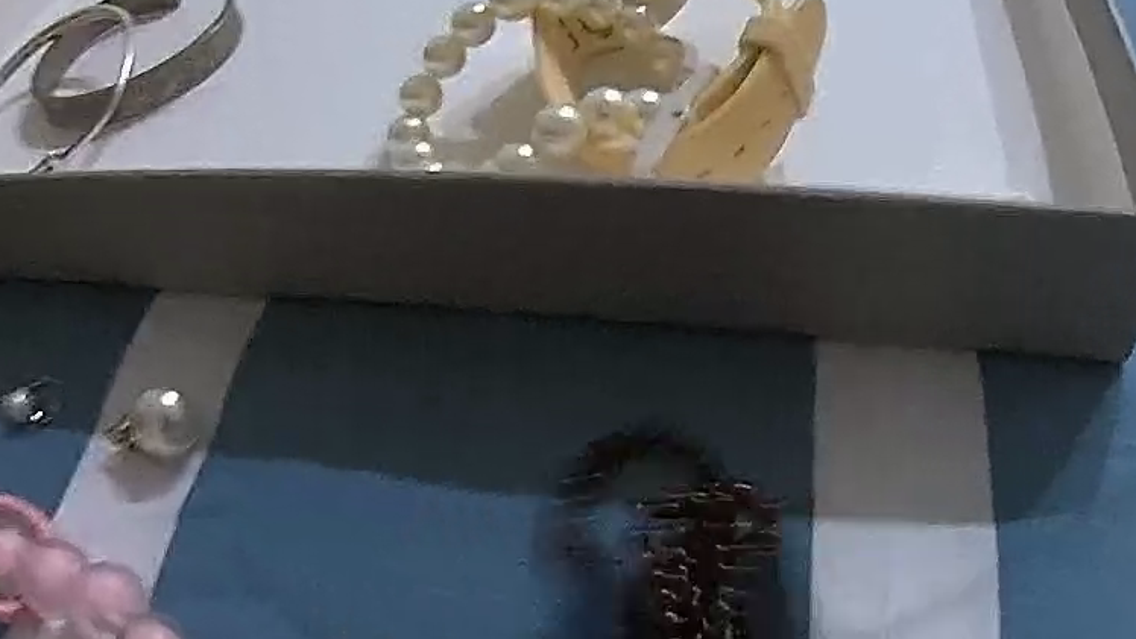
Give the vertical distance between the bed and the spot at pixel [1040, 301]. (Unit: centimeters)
1.6
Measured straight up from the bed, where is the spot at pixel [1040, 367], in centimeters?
0.0
